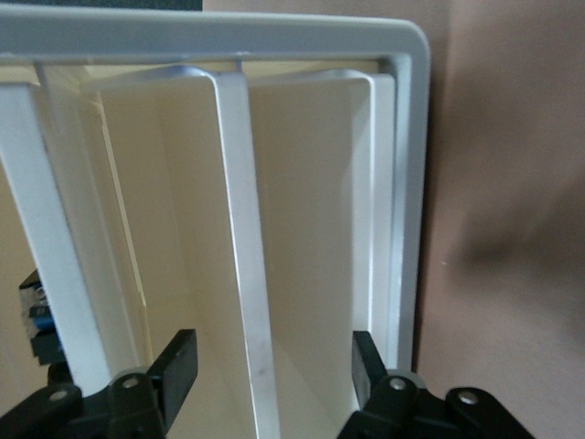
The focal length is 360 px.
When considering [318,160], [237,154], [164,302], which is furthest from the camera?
[164,302]

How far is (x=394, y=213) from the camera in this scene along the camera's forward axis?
173mm

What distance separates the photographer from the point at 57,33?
0.099 m

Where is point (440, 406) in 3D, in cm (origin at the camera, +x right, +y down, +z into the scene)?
(4.5, 5.6, 10.8)

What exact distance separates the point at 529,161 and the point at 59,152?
0.551 feet

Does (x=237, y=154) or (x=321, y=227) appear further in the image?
(x=321, y=227)

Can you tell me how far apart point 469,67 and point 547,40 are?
3.0 cm

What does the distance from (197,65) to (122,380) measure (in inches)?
4.25

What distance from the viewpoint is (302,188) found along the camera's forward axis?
232 mm

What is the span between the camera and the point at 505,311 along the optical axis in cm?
14.7

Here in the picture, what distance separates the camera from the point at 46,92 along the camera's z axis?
4.55 inches

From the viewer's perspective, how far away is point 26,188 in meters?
0.111

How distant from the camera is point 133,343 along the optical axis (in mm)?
180

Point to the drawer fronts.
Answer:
(301,228)

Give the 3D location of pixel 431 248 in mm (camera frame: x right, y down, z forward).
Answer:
(69, 13, 180)

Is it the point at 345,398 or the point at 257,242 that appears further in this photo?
the point at 345,398

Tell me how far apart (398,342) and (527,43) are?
0.480 ft

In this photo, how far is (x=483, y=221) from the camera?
150 millimetres
